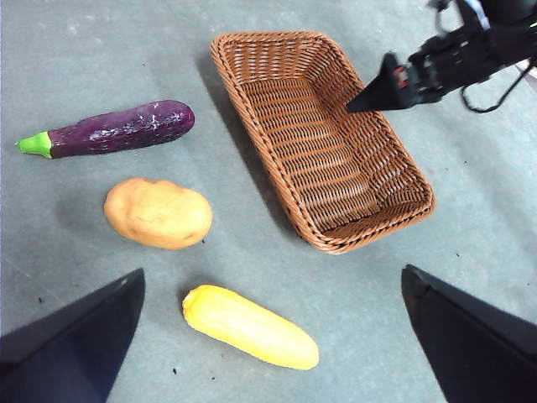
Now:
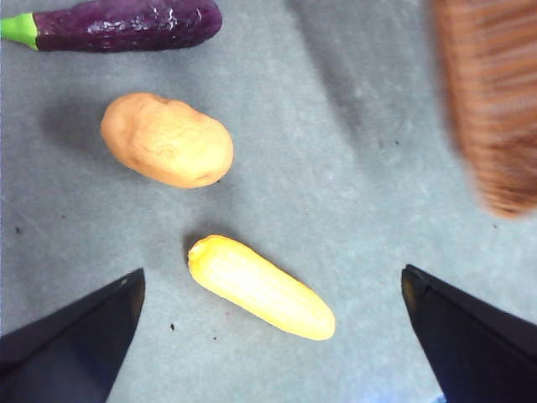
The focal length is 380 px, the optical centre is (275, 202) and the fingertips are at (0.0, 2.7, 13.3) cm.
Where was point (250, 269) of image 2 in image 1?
[236, 308]
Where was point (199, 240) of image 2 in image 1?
[190, 290]
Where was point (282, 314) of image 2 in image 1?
[269, 347]
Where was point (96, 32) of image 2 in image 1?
[97, 138]
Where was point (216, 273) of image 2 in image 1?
[206, 314]
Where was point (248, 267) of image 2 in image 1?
[234, 306]
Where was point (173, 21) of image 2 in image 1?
[155, 123]
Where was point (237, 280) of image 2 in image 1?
[226, 319]
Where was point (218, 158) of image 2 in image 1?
[200, 219]
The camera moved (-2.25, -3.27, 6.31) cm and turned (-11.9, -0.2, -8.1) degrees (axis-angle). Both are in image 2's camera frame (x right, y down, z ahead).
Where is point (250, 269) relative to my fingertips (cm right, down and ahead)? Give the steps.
Match in image 1: (236, 308)
Lens distortion: small
Corrected for the turn = (236, 308) rotated by (11.9, 0.2, 8.1) degrees = (230, 221)
Parallax in y = 221 − 269 = -48 px
Pixels from centre = 221 − 202 = 19 px
Depth = (focal length × move down − pixels from centre × move ahead) ÷ parallax = (380 × (-3.27) − 19 × 6.31) ÷ (-48) = (-1242.6 − 119.89) ÷ (-48) = -1362.49 ÷ (-48) = 28.4 cm
Right of the camera = (x − centre x) × depth ÷ focal length = (250 − 275) × 28.4 ÷ 380 = -1.9 cm
Down from the camera = (y − centre y) × depth ÷ focal length = (269 − 202) × 28.4 ÷ 380 = 5.0 cm
Offset = (right, down, depth) − fingertips = (-1.9, 5.0, 28.4) − (0.0, 2.7, 13.3) = (-1.9, 2.3, 15.1) cm
Between the fingers? no
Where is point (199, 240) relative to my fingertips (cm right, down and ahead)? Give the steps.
Match in image 1: (190, 290)
Lens distortion: small
Corrected for the turn = (190, 290) rotated by (11.9, 0.2, 8.1) degrees = (188, 197)
Parallax in y = 197 − 240 = -43 px
Pixels from centre = 197 − 202 = -5 px
Depth = (focal length × move down − pixels from centre × move ahead) ÷ parallax = (380 × (-3.27) − (-5) × 6.31) ÷ (-43) = (-1242.6 − (-31.55)) ÷ (-43) = -1211.05 ÷ (-43) = 28.2 cm
Right of the camera = (x − centre x) × depth ÷ focal length = (199 − 275) × 28.2 ÷ 380 = -5.6 cm
Down from the camera = (y − centre y) × depth ÷ focal length = (240 − 202) × 28.2 ÷ 380 = 2.8 cm
Offset = (right, down, depth) − fingertips = (-5.6, 2.8, 28.2) − (0.0, 2.7, 13.3) = (-5.6, 0.1, 14.9) cm
Between the fingers? no
